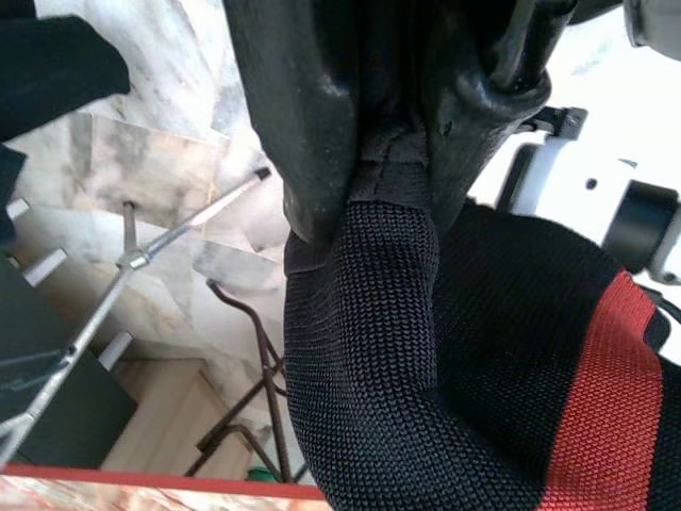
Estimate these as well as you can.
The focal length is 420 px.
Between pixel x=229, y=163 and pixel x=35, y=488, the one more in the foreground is pixel x=35, y=488.
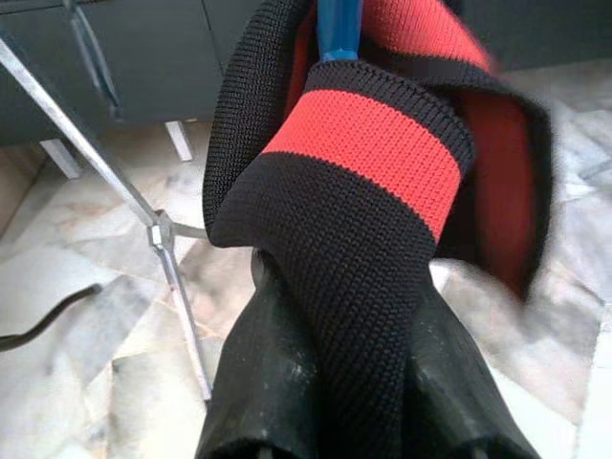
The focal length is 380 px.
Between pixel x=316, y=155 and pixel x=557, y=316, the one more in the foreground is pixel x=316, y=155.
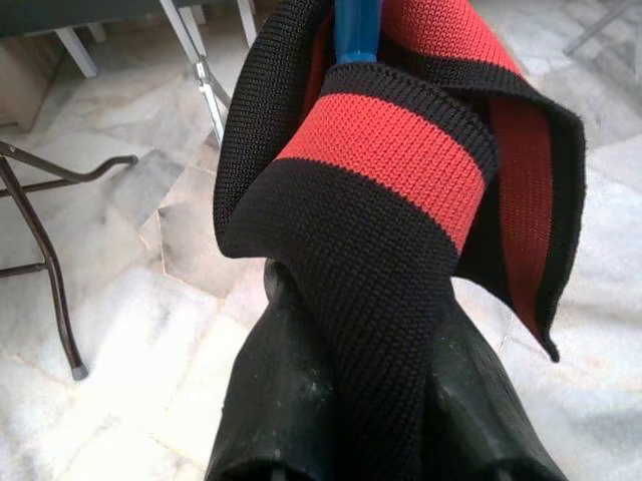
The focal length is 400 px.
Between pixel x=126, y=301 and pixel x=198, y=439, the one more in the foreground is pixel x=198, y=439.
